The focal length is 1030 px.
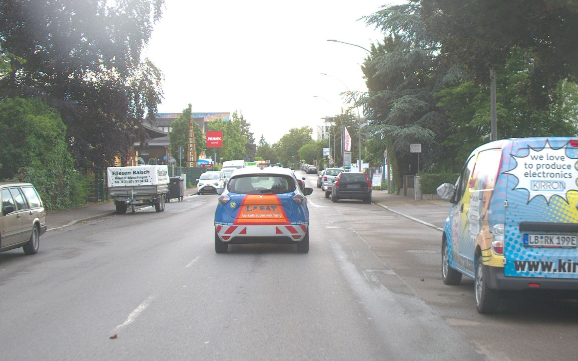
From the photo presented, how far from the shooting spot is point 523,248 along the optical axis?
10.1 m

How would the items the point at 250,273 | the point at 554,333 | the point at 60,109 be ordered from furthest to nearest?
the point at 60,109
the point at 250,273
the point at 554,333

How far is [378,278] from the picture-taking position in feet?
45.6

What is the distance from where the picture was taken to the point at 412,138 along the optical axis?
1846 inches

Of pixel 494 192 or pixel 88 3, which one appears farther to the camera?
pixel 88 3

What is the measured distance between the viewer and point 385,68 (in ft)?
163

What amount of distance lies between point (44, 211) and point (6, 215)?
2645 mm

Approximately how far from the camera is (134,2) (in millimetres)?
45906

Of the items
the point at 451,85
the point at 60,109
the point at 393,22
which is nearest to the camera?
the point at 60,109

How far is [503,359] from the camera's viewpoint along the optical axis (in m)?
8.10

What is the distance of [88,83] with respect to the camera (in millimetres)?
44602

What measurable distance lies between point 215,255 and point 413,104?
1216 inches

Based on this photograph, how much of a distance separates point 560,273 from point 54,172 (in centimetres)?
2870

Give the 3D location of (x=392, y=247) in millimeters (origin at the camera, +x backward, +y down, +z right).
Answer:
(-19185, 1312, 1953)

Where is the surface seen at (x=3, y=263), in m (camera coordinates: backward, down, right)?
(-17.27, 1.44, -4.75)

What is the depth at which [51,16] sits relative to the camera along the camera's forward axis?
4519 cm

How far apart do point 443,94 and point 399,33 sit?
9549 mm

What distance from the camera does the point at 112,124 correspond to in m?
45.5

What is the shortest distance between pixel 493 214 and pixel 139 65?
35.5 metres

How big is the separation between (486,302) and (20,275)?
737 centimetres

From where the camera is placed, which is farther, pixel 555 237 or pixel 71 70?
pixel 71 70

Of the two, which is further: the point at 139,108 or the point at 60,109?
the point at 139,108

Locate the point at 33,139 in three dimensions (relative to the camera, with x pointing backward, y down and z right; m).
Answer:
(-35.63, -1.29, -8.77)
